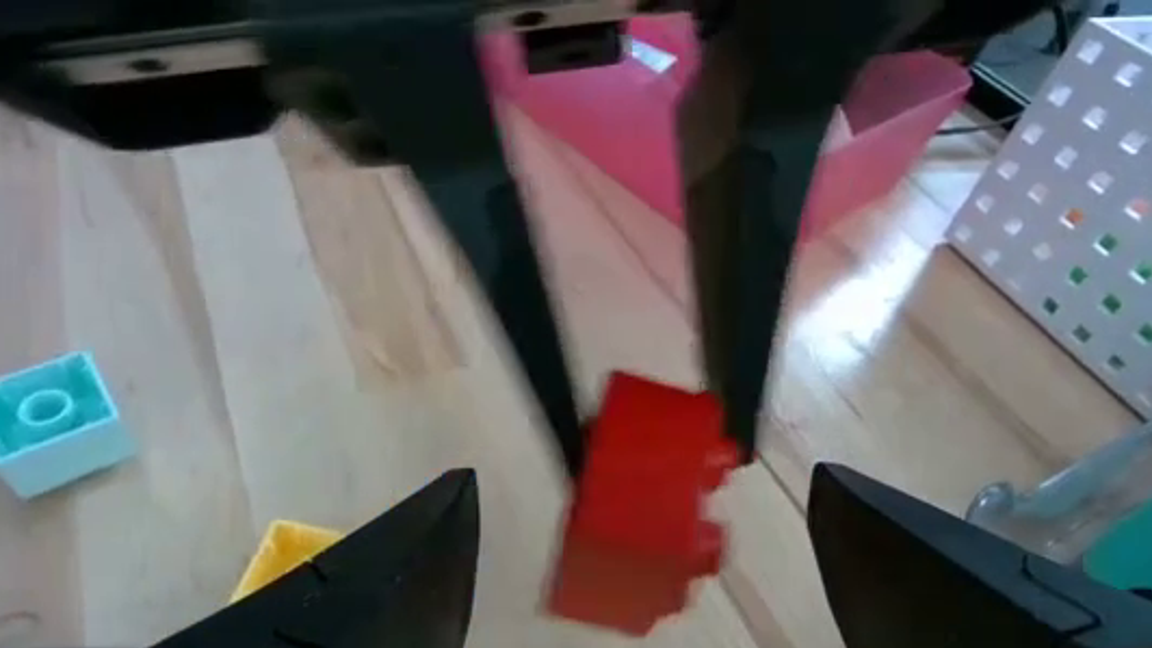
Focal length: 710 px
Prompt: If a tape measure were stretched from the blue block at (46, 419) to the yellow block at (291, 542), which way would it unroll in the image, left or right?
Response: right

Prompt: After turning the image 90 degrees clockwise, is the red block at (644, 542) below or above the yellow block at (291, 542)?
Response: below

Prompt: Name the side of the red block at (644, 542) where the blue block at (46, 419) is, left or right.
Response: left

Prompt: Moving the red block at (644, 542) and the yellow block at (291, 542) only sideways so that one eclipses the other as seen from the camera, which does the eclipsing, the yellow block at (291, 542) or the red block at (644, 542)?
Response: the red block

